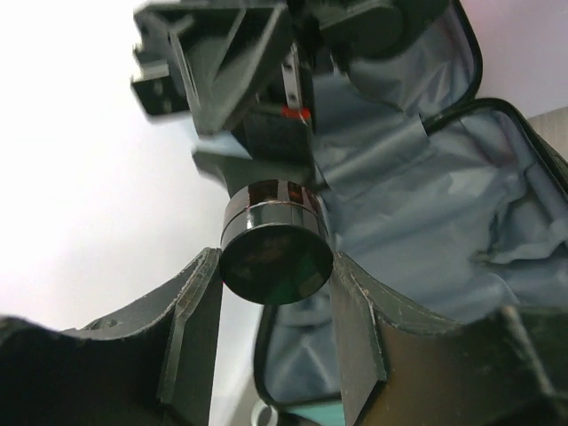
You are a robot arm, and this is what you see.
1. Report the depth value at the small dark jar. In inches, please.
About 5.2in
